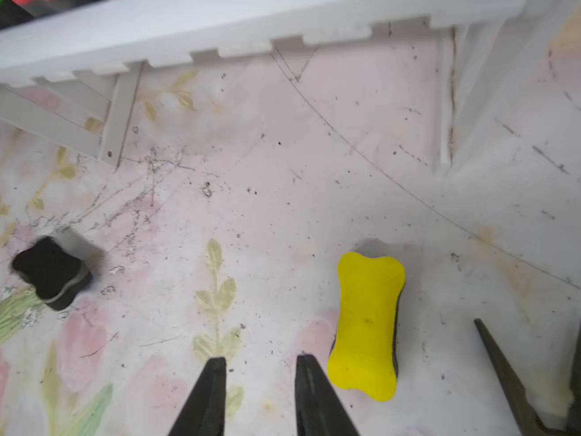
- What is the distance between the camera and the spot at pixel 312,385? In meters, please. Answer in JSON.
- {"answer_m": 0.082}
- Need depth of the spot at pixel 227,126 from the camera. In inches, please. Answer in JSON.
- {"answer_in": 9.9}
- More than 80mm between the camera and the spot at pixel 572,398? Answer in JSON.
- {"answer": true}
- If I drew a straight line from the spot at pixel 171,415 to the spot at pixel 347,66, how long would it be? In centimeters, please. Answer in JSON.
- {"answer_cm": 27.8}
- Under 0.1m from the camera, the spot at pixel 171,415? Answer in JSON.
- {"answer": false}
